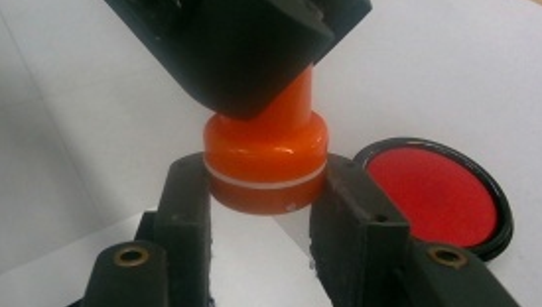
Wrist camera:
(1) Now determine: point (371, 148) or point (300, 85), which is farther from the camera?
Solution: Point (371, 148).
(2) What's the distance to point (276, 243) from the camera position? (Unit: centimetres)
Solution: 17.6 cm.
(3) Point (22, 229) or point (300, 119): which one is farther away from the camera?
Solution: Point (22, 229).
(4) What's the range from the camera to point (162, 95)? (Unit: centimetres)
Solution: 23.2 cm.
(5) If you measured straight from point (276, 243) to point (22, 229) with a ruler, what would you get? (Unit: centimetres)
Solution: 10.3 cm.
(6) Depth estimate for point (107, 270), please. (Unit: centimetres)
Solution: 6.3 cm.
